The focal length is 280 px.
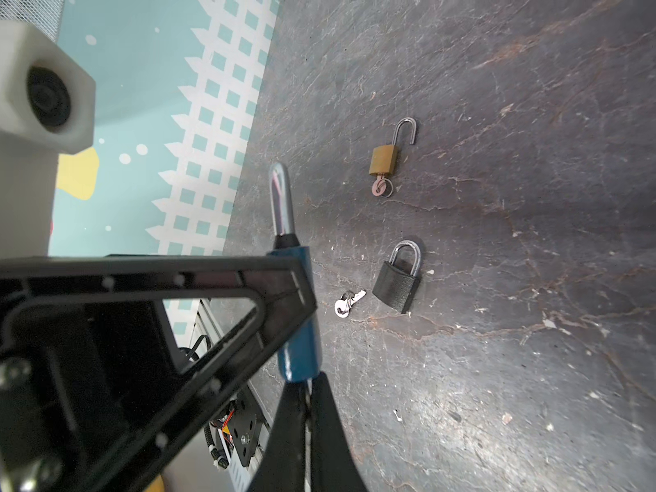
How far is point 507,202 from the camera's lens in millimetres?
180

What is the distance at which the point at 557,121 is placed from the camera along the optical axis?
0.543ft

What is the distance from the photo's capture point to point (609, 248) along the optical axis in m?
0.143

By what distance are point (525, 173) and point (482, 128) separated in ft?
0.146

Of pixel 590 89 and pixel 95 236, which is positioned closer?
pixel 590 89

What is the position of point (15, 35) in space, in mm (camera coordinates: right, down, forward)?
(-93, -59, 73)

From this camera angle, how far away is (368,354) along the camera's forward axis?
24.5 centimetres

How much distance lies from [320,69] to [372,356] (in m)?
0.367

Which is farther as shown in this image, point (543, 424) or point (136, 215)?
point (136, 215)

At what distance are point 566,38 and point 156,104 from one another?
65.8 centimetres

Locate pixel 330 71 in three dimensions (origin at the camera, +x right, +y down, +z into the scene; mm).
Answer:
(2, -224, 370)

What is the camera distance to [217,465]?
42.8cm

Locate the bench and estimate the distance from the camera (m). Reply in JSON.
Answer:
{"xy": [433, 408], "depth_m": 0.195}

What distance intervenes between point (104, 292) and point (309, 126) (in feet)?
1.223

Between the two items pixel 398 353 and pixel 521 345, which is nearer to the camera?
pixel 521 345

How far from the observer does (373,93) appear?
29.4 cm

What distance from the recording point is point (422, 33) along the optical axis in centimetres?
25.3

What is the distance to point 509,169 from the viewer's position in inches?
7.15
